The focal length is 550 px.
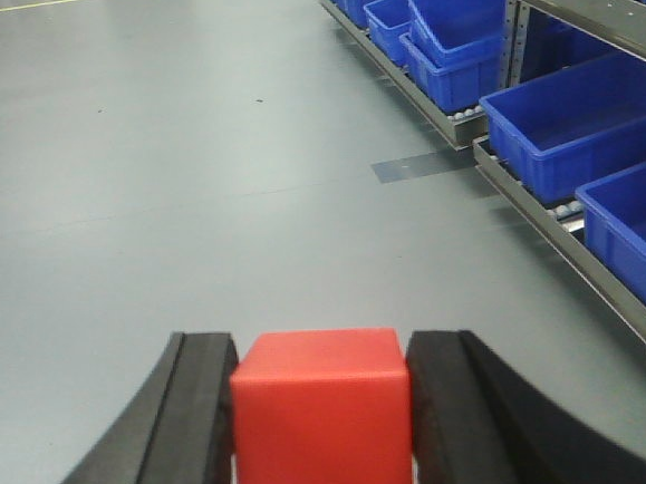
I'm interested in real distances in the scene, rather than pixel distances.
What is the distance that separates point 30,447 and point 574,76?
5.319ft

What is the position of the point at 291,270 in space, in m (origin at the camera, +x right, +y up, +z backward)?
(-0.089, -0.081, -1.591)

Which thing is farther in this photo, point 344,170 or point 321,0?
point 321,0

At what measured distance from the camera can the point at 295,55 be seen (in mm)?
2861

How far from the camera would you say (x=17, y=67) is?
9.986ft

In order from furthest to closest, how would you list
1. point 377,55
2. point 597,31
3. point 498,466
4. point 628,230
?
point 377,55 > point 628,230 > point 597,31 > point 498,466

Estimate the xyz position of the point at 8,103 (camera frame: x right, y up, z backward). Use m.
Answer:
(-1.519, 0.673, -2.685)

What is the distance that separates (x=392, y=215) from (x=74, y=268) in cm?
97.7

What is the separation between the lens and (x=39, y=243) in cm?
178.2

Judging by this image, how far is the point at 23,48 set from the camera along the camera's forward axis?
328.5 cm

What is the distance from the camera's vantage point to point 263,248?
1.674 metres

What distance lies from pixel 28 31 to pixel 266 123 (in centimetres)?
221.4

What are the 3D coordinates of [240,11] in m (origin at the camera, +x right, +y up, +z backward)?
(-0.524, 1.467, -3.498)

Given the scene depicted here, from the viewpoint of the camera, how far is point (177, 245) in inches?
67.54

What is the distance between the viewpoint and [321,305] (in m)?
1.478

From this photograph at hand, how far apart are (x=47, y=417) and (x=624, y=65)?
1717 mm

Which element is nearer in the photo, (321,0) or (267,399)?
(267,399)

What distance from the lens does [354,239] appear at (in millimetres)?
1674

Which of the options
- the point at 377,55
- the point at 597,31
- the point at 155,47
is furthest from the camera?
the point at 155,47

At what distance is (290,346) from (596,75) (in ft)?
5.505

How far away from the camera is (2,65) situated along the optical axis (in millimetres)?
3094

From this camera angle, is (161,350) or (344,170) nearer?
(161,350)

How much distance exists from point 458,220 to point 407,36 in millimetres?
717
